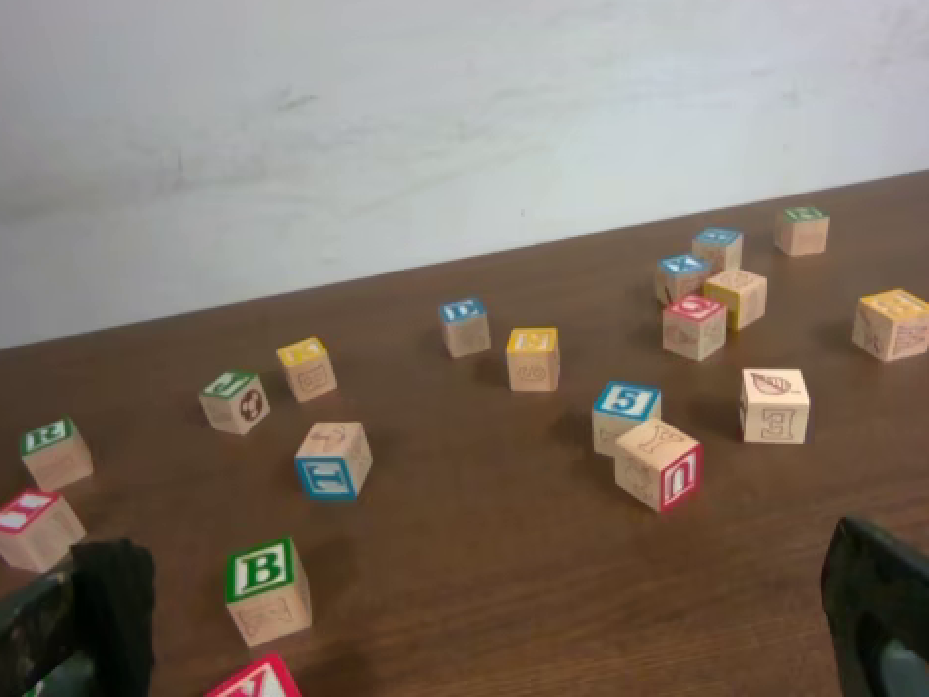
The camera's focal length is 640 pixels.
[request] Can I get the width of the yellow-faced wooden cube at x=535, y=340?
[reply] ~33 mm
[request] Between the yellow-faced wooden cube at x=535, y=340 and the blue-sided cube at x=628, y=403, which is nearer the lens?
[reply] the blue-sided cube
